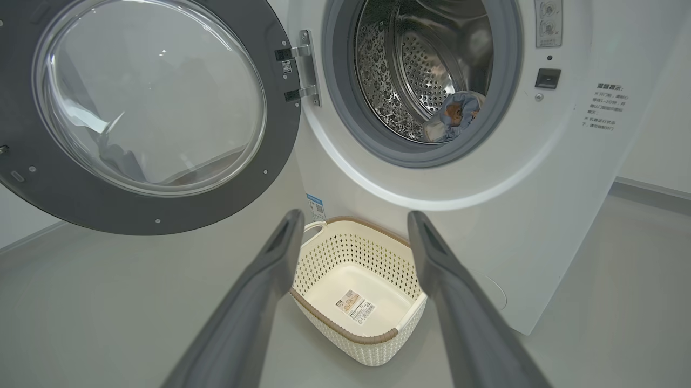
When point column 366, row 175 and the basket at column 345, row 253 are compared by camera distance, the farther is the basket at column 345, row 253.
